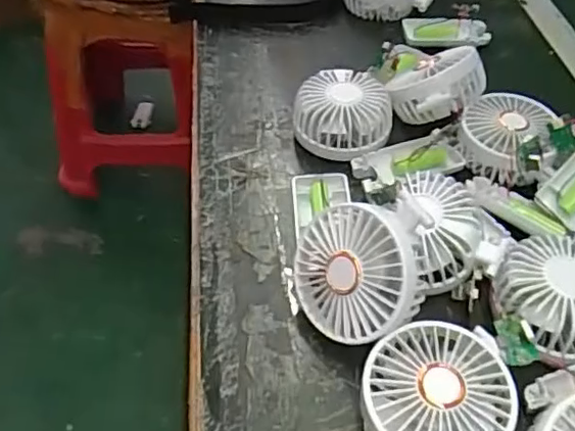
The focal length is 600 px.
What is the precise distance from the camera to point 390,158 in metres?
0.52

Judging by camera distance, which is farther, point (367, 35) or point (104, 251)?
point (104, 251)

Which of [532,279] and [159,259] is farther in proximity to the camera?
[159,259]

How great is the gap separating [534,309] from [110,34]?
1.07 m

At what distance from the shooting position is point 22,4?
6.746 feet

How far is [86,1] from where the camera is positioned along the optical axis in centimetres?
118.7

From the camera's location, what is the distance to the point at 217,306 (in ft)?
1.42

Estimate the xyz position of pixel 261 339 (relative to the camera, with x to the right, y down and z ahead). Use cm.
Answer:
(-1.6, 8.3, 41.5)

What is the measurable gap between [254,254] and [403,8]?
0.39 meters

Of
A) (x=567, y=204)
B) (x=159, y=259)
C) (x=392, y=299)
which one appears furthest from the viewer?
(x=159, y=259)

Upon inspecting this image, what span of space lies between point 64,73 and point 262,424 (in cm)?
117.6

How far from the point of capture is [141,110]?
1857mm

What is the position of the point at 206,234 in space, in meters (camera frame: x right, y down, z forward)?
(-0.061, 0.014, 0.475)

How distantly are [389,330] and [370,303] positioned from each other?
0.02 m

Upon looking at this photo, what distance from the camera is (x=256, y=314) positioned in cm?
42.7

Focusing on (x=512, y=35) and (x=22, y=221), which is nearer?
(x=512, y=35)

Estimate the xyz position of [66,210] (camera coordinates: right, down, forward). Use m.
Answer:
(-0.545, -0.014, 1.559)

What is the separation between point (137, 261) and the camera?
4.732ft

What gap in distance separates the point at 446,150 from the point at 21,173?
1430mm

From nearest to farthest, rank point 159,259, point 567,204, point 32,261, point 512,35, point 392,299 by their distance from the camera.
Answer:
point 392,299 → point 567,204 → point 512,35 → point 159,259 → point 32,261

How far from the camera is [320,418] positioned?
1.236 ft

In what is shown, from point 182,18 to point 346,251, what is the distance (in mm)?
439

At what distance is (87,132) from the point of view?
4.751 feet
